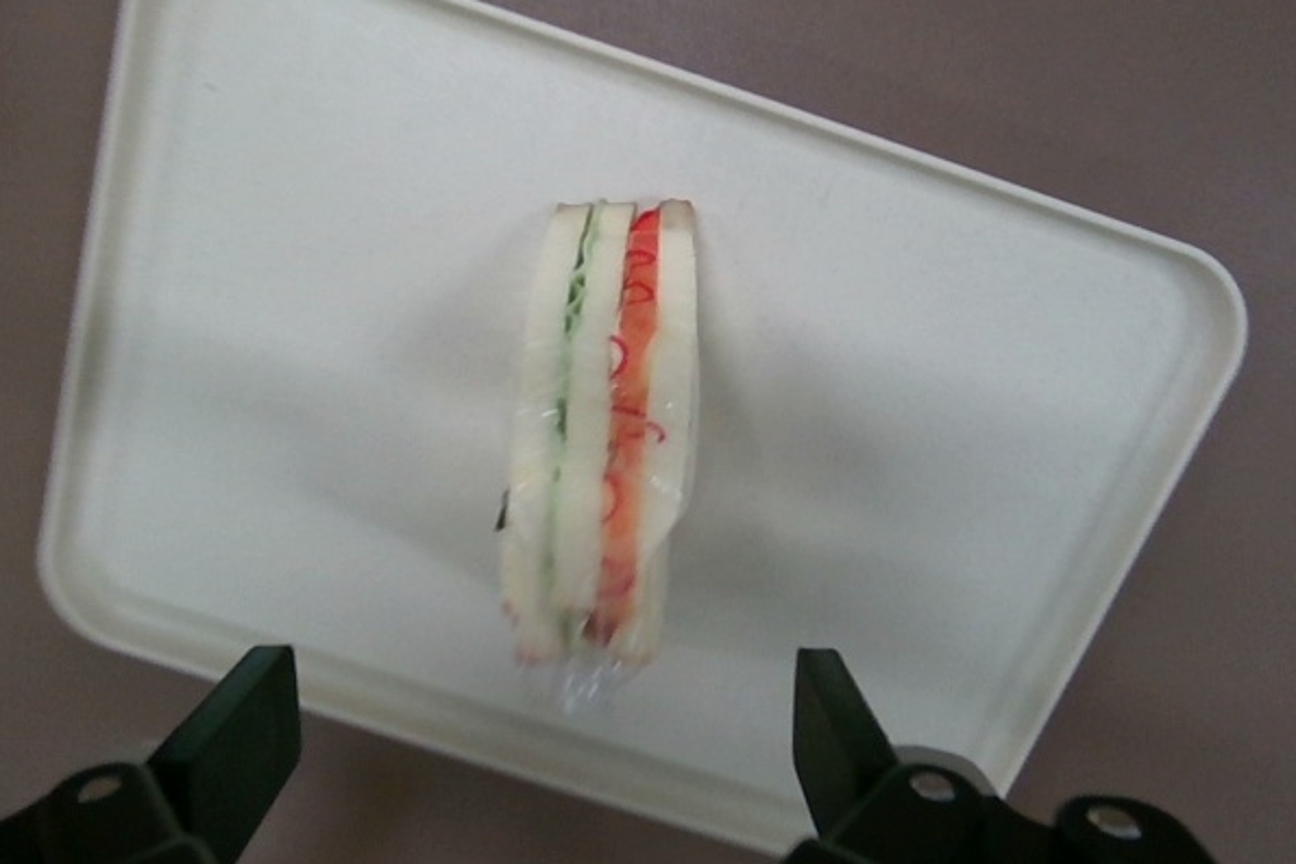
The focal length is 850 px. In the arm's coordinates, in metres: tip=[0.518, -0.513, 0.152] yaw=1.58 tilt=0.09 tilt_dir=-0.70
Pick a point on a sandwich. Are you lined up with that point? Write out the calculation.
Sandwich: at (600, 434)
Where the gripper would land: (579, 544)
Gap right in the picture ≈ 0.004 m
Gap up in the picture ≈ 0.023 m
Picture right, in the arm's axes = (cos(yaw), sin(yaw)) = (cos(1.58), sin(1.58)) = (-0.009, 1.000)
Picture up, in the arm's axes = (-sin(yaw), cos(yaw)) = (-1.000, -0.009)
Move = gap right × picture right + gap up × picture up = 0.004 × (-0.009, 1.000) + 0.023 × (-1.000, -0.009) = (-0.023, 0.004) m
Goal = tip + move = (0.518, -0.513) + (-0.023, 0.004) = (0.495, -0.509) m
Length of the move = √((-0.023)² + 0.004²) = 0.023 m
Lined up (within 0.02 m)? 0.023 ≥ 0.02, so no
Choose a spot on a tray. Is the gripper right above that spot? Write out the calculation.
Tray: at (939, 401)
Where the gripper would land: (579, 544)
Gap right in the picture ≈ 0.119 m
Gap up in the picture ≈ 0.015 m
Picture right, in the arm's axes = (cos(yaw), sin(yaw)) = (cos(1.58), sin(1.58)) = (-0.009, 1.000)
Picture up, in the arm's axes = (-sin(yaw), cos(yaw)) = (-1.000, -0.009)
Move = gap right × picture right + gap up × picture up = 0.119 × (-0.009, 1.000) + 0.015 × (-1.000, -0.009) = (-0.016, 0.119) m
Goal = tip + move = (0.518, -0.513) + (-0.016, 0.119) = (0.502, -0.394) m
Length of the move = √((-0.016)² + 0.119²) = 0.120 m
Lined up (within 0.02 m)? 0.120 ≥ 0.02, so no
